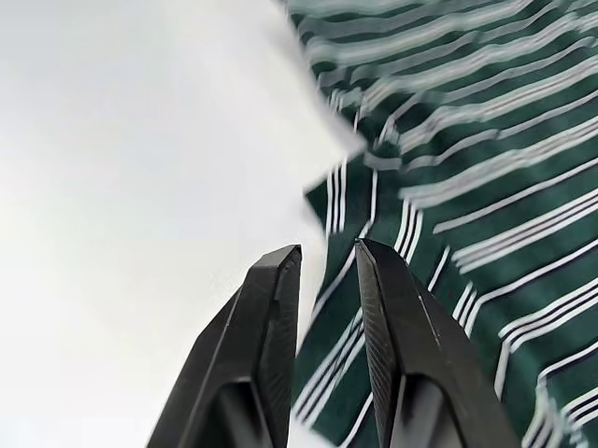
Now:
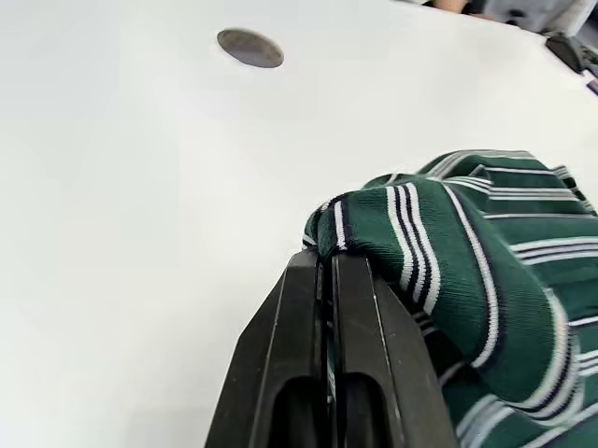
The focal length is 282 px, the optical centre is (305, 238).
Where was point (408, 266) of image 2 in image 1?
moved
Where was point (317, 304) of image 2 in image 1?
on the gripper
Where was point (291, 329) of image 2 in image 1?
on the gripper
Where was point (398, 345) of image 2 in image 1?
on the gripper
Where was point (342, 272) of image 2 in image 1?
on the gripper
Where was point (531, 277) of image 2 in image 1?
moved
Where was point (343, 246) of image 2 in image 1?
moved
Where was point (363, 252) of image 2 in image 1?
moved
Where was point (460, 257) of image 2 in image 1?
moved
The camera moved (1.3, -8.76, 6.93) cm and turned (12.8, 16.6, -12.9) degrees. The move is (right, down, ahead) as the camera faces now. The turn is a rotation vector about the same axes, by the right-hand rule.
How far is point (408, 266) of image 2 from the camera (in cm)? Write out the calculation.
In image 1: it moved, so can't triangulate
Depth by eye ≈ 7.4 cm
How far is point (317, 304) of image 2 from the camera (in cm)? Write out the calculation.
In image 1: it moves with the camera, so can't triangulate
Depth by eye ≈ 6.7 cm
